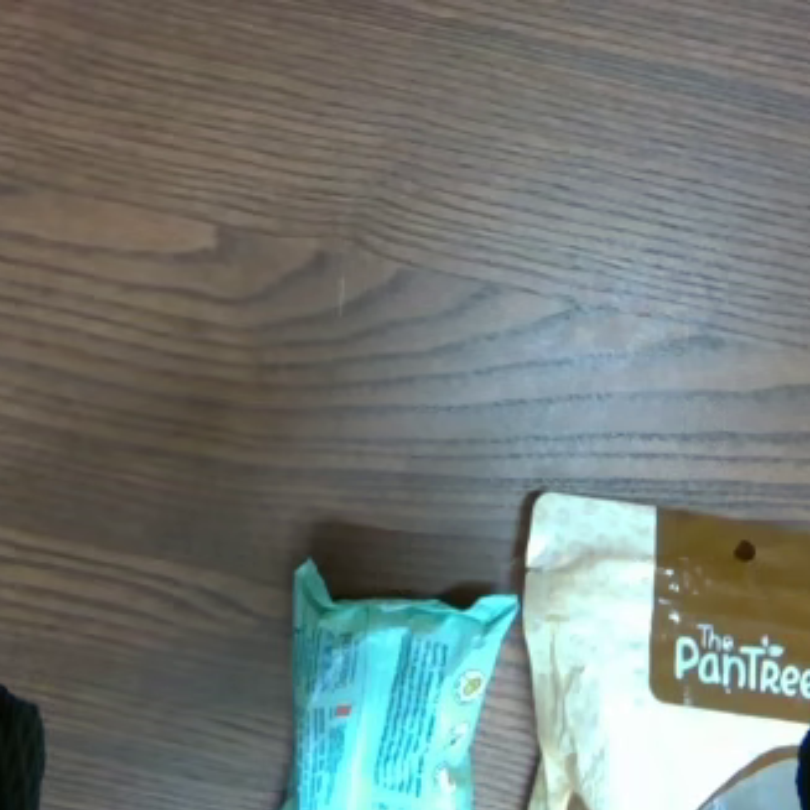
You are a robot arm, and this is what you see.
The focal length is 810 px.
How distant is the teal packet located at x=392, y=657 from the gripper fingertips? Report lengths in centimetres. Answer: 17.5 centimetres
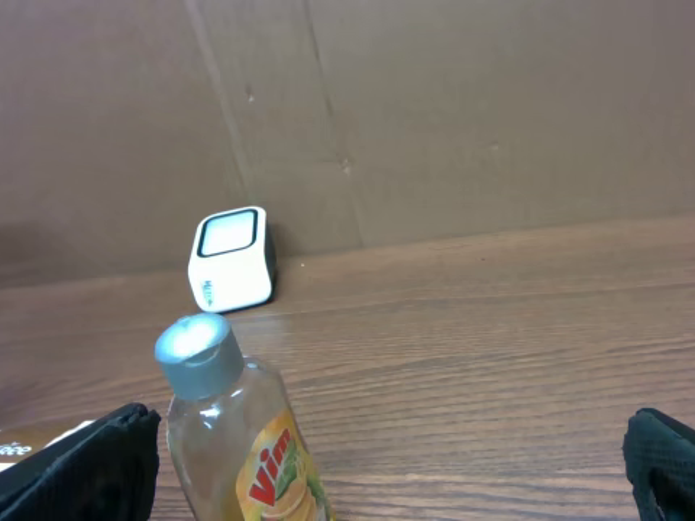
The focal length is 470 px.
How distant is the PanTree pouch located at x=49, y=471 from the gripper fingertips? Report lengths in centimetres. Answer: 5.8 centimetres
